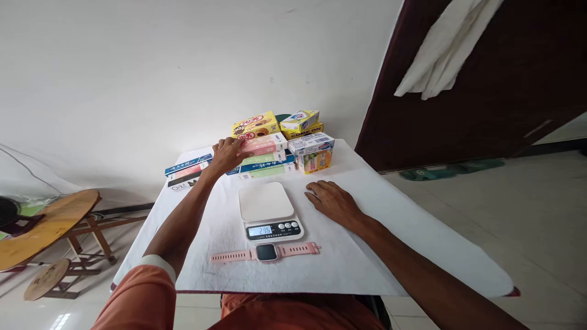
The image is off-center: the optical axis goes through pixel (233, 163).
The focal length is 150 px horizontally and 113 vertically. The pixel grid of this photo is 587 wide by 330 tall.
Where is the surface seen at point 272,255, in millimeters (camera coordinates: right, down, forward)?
(80, 251, 303)

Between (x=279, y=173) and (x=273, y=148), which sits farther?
(x=279, y=173)

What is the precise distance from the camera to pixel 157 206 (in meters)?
0.556

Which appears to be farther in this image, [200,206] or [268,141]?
[268,141]

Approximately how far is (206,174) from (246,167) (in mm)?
187

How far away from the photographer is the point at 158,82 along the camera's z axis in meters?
0.667

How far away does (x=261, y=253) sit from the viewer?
30.8cm

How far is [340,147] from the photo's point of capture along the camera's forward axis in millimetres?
487

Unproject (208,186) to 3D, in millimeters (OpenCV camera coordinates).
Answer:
(-55, 66, 324)

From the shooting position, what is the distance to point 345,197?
322 mm

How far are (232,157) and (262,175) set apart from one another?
18.6cm

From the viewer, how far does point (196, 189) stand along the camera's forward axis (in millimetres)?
317

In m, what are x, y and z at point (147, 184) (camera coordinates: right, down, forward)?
(-0.746, 0.243, 1.281)

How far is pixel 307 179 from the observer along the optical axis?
44.6 centimetres

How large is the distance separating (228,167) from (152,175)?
1.090 metres

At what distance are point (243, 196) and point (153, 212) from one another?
0.357m

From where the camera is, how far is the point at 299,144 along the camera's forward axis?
0.383 metres

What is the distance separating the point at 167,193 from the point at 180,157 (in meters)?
0.309

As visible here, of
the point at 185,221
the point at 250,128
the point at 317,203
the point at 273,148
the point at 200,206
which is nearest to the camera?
the point at 185,221

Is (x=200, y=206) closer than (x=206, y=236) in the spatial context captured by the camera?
Yes

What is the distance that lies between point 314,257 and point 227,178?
1.190 ft

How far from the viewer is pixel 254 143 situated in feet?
1.384

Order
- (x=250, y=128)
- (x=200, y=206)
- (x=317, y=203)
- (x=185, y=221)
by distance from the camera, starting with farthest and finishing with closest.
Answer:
(x=250, y=128)
(x=317, y=203)
(x=200, y=206)
(x=185, y=221)
